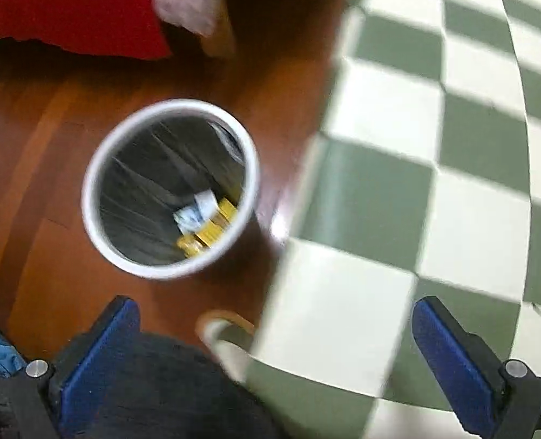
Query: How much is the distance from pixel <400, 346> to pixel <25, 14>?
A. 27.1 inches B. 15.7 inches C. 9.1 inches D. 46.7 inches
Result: D.
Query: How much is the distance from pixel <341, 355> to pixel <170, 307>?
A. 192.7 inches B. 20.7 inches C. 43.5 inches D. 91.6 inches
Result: B.
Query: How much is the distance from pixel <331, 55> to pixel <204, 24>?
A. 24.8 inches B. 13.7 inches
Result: B.
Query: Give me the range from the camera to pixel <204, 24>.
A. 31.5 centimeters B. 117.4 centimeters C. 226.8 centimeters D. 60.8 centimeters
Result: D.
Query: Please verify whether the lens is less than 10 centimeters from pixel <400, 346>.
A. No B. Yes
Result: A.
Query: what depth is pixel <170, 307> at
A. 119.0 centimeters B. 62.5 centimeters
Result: B.
